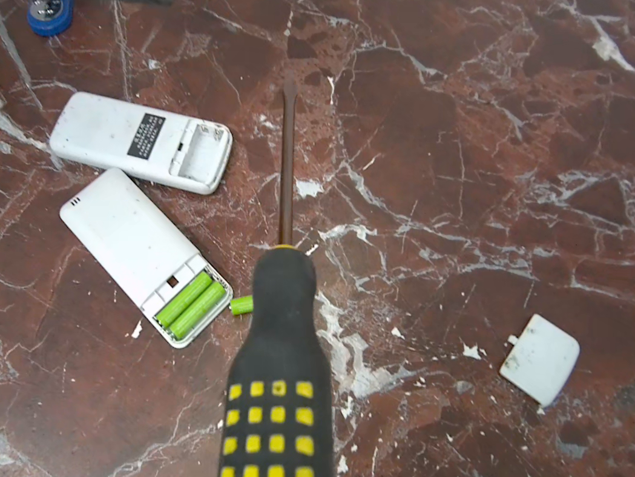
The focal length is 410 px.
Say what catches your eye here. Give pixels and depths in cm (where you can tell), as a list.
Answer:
- screwdriver (278, 351)
- loose battery (241, 305): 26.8 cm
- remote (135, 250): 26.5 cm

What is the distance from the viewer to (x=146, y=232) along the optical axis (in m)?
0.27

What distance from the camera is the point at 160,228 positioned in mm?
274

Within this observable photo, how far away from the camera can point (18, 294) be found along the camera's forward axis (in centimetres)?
26.1

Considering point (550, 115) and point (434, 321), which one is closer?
point (434, 321)

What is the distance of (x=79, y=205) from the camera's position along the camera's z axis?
27.3 centimetres

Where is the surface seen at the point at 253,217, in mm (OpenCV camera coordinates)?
(-50, -14, 305)

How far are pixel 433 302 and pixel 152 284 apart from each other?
0.626 ft

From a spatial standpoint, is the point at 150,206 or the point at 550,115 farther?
the point at 550,115

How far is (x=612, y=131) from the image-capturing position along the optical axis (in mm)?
369

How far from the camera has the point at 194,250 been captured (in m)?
0.27

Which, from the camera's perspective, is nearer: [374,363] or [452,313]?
[374,363]

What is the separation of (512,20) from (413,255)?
242 mm

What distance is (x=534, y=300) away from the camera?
30.2 cm

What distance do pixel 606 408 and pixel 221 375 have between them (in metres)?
0.25

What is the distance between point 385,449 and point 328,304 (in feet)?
0.30

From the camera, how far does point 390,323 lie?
0.929ft

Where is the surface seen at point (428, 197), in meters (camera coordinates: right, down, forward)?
(0.081, -0.027, 0.327)
